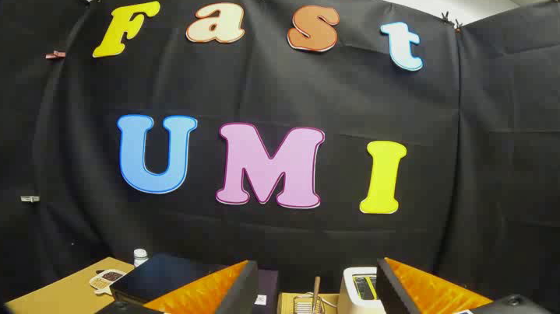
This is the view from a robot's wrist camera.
How far off is point column 322, row 195 from whoever took this picture? A rough figure will do. Say it as you would aloud.
Eight hundred fifty-five millimetres
I'd like the distance from the camera to point column 483, row 95. A rough figure will do. Say it as you would aloud.
Seven hundred sixty-six millimetres
Between point column 494, row 146 and point column 483, row 95, what's the distance? A rough figure will do. Say it as you would aloud.
Two hundred fifty-two millimetres
Find the depth of point column 486, row 68. A rough figure will do. Say it as you would aloud.
Seven hundred forty-one millimetres
Please report the distance between the lens and point column 368, row 172. A rough figure will do. Say it as you would aloud.
Eight hundred fifty-seven millimetres
How far does point column 337, row 196 lie from the point of view of this shot? A rough figure will do. Say it as you would aloud.
Eight hundred fifty-six millimetres
How far away does point column 494, row 146 sit from the point where this was shot? A rough figure will do. Say it as you would aloud.
Seven hundred fourteen millimetres
